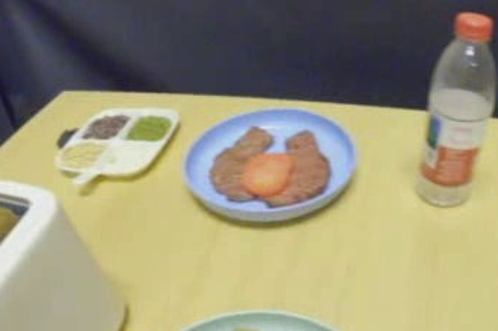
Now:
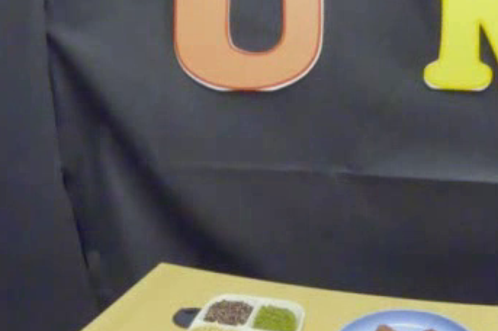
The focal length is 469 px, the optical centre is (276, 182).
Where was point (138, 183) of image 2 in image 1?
[40, 23]
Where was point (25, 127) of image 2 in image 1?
out of view
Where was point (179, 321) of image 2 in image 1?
[60, 143]
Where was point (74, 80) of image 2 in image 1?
out of view
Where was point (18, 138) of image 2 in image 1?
out of view
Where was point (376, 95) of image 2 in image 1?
out of view
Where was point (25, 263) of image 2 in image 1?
out of view
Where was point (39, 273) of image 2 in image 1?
out of view
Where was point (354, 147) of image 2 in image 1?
out of view
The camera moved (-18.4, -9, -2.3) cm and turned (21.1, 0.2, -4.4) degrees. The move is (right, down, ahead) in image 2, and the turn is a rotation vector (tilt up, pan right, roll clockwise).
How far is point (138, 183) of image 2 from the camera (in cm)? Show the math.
In image 1: (40, 23)
Lens distortion: too large to triangulate
Estimated depth ≈ 90.6 cm
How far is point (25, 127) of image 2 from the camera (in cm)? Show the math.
In image 1: out of view, so can't triangulate
Estimated depth ≈ 79.5 cm
